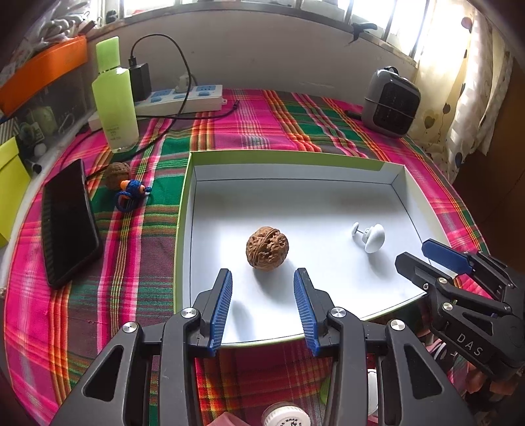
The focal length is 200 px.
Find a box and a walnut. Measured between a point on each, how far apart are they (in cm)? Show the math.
Box: at (310, 196), depth: about 19.0 cm
Walnut: at (266, 246), depth: about 12.9 cm
Offset in the image plane: about 6.0 cm
Depth offset = 19.0 - 12.9 = 6.1 cm
Distance = sqrt(offset in the image plane^2 + depth offset^2) = sqrt(6.0^2 + 6.1^2) = 8.6 cm
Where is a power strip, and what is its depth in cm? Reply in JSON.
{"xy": [203, 98], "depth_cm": 26.3}
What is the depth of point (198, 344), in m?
0.063
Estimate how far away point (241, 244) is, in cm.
15.2
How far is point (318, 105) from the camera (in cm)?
35.6
